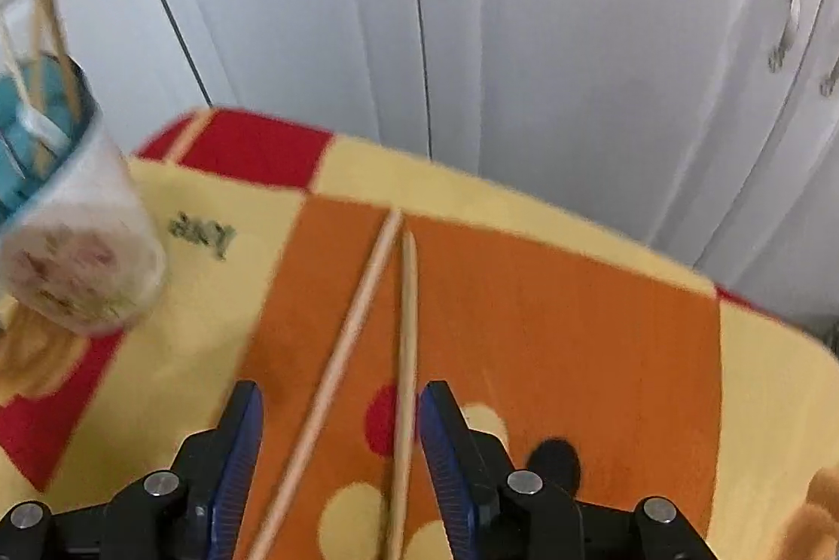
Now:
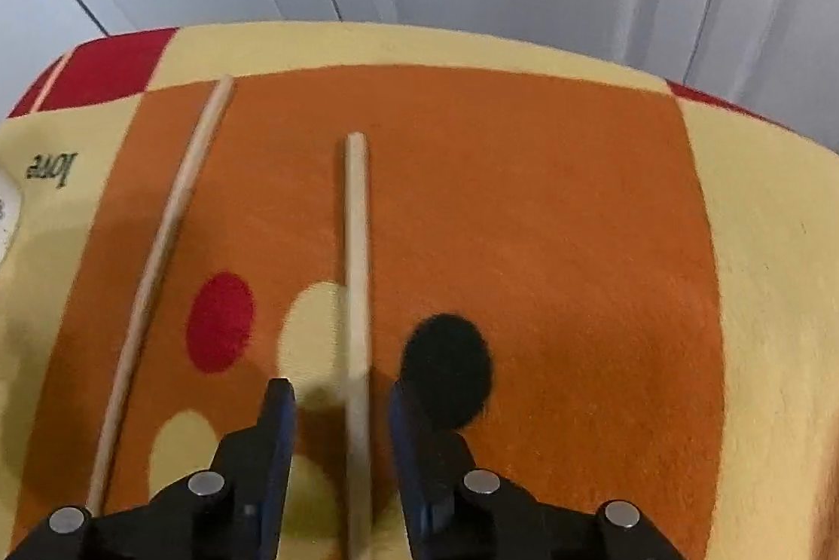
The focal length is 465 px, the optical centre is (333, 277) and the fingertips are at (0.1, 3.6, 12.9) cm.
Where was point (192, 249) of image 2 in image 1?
[371, 357]
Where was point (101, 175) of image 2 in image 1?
[265, 264]
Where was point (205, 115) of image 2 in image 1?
[380, 243]
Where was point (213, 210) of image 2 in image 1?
[387, 328]
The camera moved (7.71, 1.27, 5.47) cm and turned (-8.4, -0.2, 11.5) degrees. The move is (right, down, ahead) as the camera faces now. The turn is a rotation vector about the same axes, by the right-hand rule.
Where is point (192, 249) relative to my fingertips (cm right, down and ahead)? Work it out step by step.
Same point in image 1: (371, 357)
Lens distortion: small
Without the rotation = (371, 357) rotated by (8.4, 0.2, -11.5) degrees = (380, 279)
Parallax in x = 380 - 192 = 188 px
Pixels from centre = 380 - 333 = 47 px
Depth = (focal length · move right - pixels from centre · move ahead) / parallax = (465 · 7.71 - 47 · 5.47) / 188 = (3585.15 - 257.09) / 188 = 3328.06 / 188 = 17.7 cm
Right of the camera ≈ -5.6 cm
Down from the camera ≈ -1.1 cm
From the fingertips = (right, down, depth) - fingertips = (-5.6, -1.1, 17.7) - (0.1, 3.6, 12.9) = (-5.7, -4.7, 4.8) cm
Between the fingers? no
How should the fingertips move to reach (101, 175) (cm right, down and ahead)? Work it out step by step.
Same point in image 1: (265, 264)
Lens distortion: too large to triangulate
Depth by eye ≈ 21.7 cm
Right of the camera ≈ -12.1 cm
Down from the camera ≈ -5.3 cm
From the fingertips = (right, down, depth) - fingertips = (-12.1, -5.3, 21.7) - (0.1, 3.6, 12.9) = (-12.2, -8.9, 8.8) cm
Between the fingers? no
